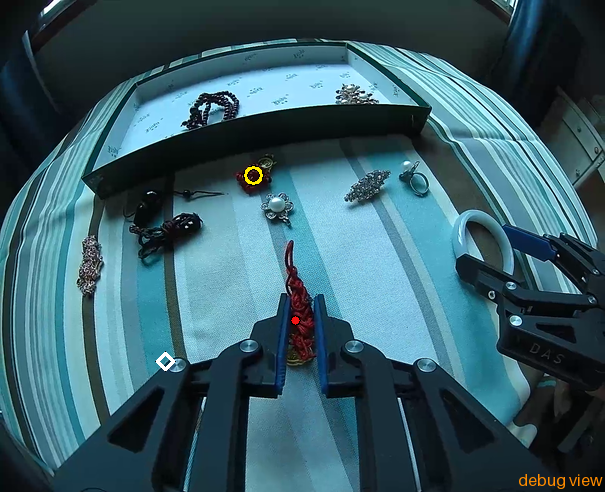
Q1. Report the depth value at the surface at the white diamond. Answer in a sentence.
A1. The photo places the surface at the white diamond at a depth of 109 millimetres.

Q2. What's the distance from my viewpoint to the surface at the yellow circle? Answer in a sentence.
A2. Looking through the camera, the surface at the yellow circle is about 156 millimetres away.

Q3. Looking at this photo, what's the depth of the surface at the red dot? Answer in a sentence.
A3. Relative to the camera, the surface at the red dot sits at a depth of 111 millimetres.

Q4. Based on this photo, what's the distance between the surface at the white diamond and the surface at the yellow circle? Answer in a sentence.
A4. The direct distance between the surface at the white diamond and the surface at the yellow circle works out to 136 millimetres.

